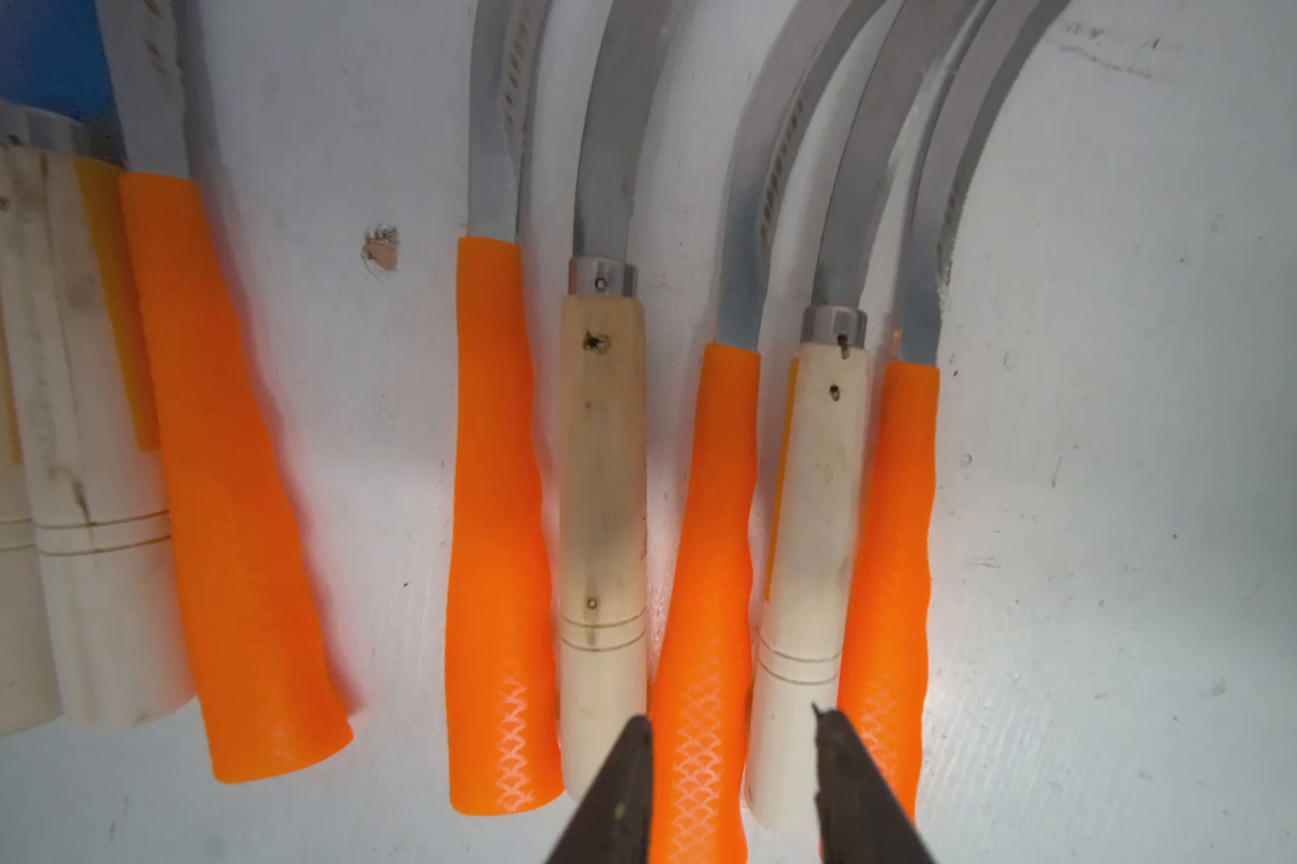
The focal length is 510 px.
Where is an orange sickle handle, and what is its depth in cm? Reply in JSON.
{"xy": [887, 662], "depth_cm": 13.9}
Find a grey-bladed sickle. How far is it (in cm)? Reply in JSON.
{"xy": [795, 73], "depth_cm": 13.6}
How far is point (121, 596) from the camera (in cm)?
12.6
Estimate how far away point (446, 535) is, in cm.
15.1
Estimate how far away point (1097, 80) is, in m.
0.140
